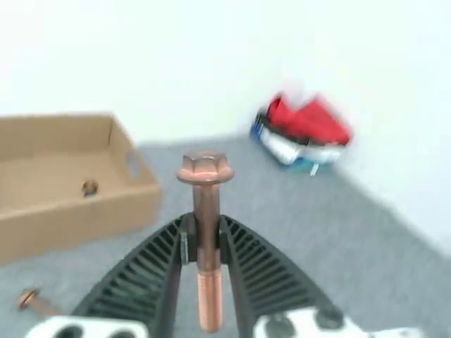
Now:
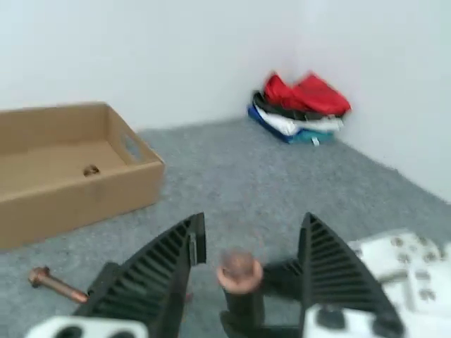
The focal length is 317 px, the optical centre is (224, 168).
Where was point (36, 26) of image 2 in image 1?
[50, 37]
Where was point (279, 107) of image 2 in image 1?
[282, 130]
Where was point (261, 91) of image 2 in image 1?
[266, 111]
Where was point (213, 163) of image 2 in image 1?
hidden
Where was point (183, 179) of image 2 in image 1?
[179, 200]
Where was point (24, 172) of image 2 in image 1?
[23, 179]
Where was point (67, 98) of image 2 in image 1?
[74, 107]
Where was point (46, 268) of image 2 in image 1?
[35, 290]
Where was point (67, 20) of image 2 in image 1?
[82, 33]
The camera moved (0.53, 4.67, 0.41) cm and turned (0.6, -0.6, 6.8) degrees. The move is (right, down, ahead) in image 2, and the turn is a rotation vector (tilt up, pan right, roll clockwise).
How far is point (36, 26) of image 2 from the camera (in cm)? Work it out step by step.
In image 1: (50, 37)
Lens distortion: small
Without the rotation = (50, 37) rotated by (-0.6, 0.6, -6.8) degrees = (41, 63)
Shift in y = 63 - 26 = 37 px
Pixels from centre = 63 - 168 = -105 px
Depth = (focal length · move down - pixels from centre · move ahead) / shift = (317 · 4.67 - (-105) · 0.41) / 37 = (1480.39 - (-43.05)) / 37 = 1523.44 / 37 = 41.2 cm
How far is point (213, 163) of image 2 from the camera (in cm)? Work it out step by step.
In image 1: hidden, so can't triangulate
Depth by eye ≈ 54.8 cm
